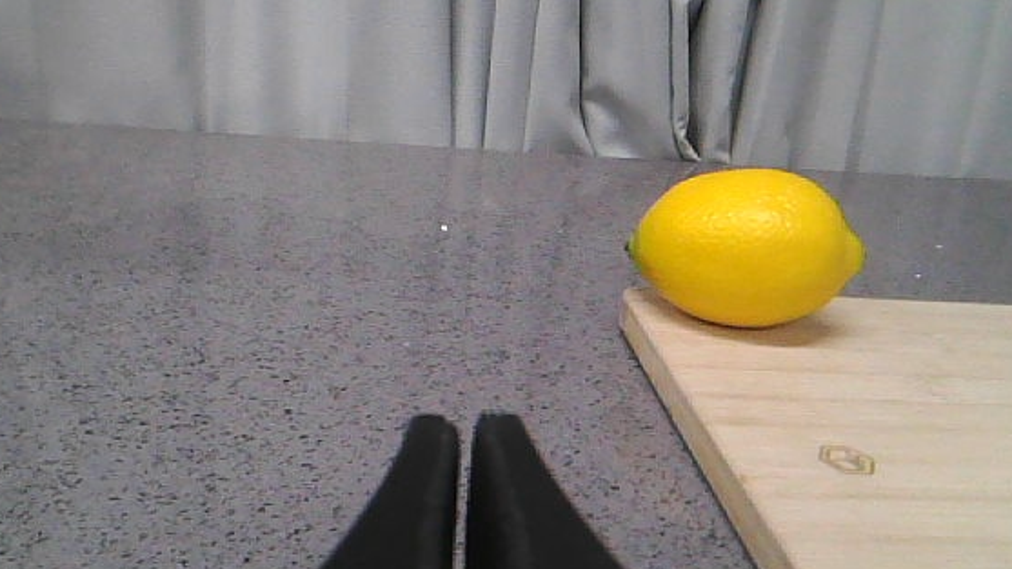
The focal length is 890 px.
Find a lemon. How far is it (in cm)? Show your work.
Position in the image: (744, 246)
Edges: (682, 182), (812, 311)
Span in pixels = sqrt((812 - 682)^2 + (311 - 182)^2) = 183 px
Real span ≈ 7.3 cm
Depth = focal length * real span / span in pixels = 890 * 7.3 / 183 = 35.5 cm
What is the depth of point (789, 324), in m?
0.38
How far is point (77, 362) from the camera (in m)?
0.35
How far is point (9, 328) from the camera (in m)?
0.37
